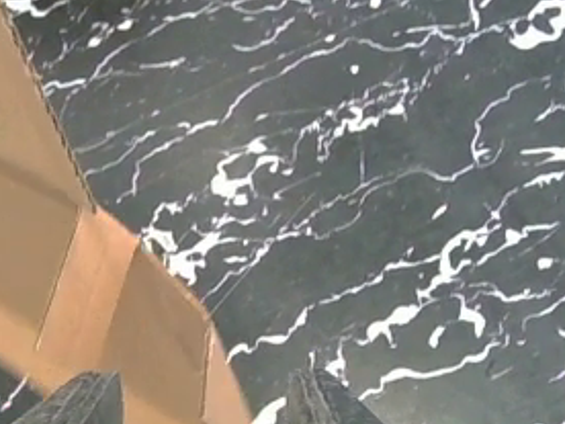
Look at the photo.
Find the real distance, not the image one, between point [242, 136] and point [426, 152]. Answer: 10.3 centimeters
Point [242, 136] is it farther from camera than point [62, 203]? Answer: yes
Compared with point [301, 328], is point [132, 76] farther from the camera? Answer: yes
From the camera's viewpoint, is point [97, 359] closer in than point [248, 326]? Answer: yes
